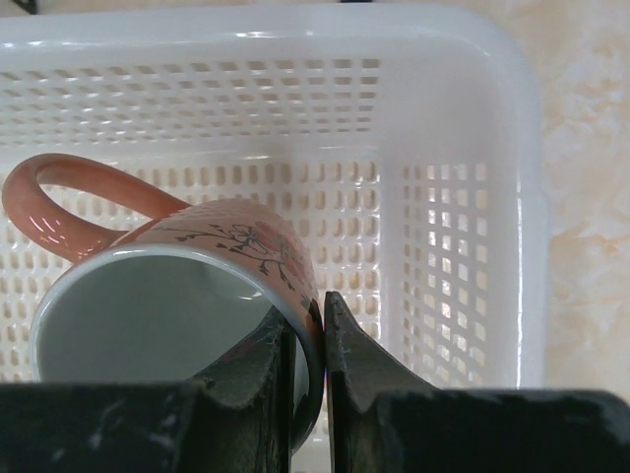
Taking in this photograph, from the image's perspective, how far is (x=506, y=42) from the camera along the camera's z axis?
0.14 meters

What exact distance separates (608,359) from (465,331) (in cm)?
14.2

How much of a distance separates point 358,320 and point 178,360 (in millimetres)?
127

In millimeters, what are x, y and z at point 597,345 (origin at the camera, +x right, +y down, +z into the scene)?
(172, 66, 253)

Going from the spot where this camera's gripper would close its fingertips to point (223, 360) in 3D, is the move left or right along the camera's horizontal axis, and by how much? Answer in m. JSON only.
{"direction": "left", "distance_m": 0.017}

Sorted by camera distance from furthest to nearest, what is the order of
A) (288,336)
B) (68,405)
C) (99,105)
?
(99,105), (288,336), (68,405)

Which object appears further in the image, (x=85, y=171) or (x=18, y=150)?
(x=18, y=150)

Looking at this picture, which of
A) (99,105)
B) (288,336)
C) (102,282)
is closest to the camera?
(288,336)

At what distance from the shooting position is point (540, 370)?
153 millimetres

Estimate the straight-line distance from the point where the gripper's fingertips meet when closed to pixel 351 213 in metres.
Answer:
0.11

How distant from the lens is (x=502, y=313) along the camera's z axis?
154 mm

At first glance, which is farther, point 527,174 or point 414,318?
point 414,318

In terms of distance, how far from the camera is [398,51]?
0.15 m

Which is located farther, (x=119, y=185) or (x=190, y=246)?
(x=119, y=185)

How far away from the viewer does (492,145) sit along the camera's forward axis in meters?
0.15

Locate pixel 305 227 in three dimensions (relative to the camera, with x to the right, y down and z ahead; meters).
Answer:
(-0.005, -0.005, 0.251)

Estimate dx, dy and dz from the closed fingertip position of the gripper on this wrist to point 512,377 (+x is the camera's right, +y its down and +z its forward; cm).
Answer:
(7.3, 3.0, 0.5)

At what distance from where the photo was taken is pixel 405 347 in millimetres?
248

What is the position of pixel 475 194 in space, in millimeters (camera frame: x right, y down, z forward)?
(62, -16, 163)

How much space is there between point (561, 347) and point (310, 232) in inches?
6.66

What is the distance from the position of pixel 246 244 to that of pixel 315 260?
0.13 meters

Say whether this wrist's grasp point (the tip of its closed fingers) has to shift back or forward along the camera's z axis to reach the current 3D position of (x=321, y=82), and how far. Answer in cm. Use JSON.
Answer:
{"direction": "forward", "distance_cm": 2.1}

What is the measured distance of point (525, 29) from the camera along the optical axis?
9.04 inches

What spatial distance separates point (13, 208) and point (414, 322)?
0.619ft

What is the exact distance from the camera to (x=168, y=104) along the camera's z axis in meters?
0.19

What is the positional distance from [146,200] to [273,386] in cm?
10.3

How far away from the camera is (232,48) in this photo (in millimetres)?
148
